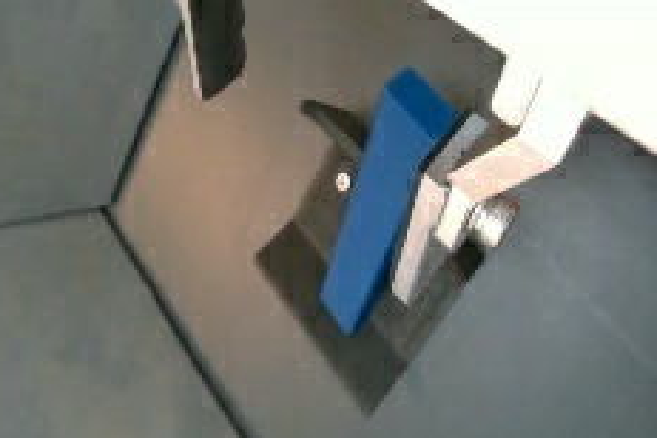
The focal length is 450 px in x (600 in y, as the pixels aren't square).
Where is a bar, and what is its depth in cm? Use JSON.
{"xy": [385, 200], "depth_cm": 23.0}
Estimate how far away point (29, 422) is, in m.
0.396
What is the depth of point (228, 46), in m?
0.159
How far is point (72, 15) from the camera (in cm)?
38.2
